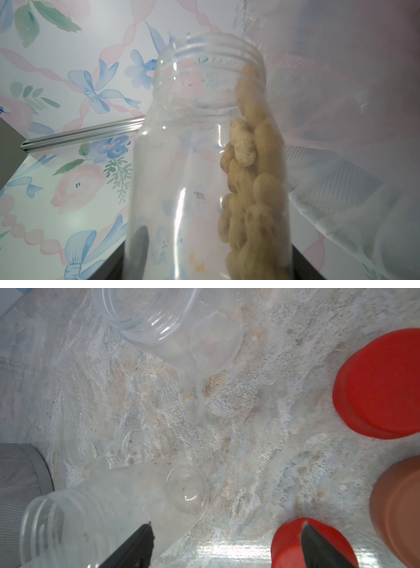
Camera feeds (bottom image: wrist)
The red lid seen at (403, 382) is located 14.0 cm from the end effector's fingertips.
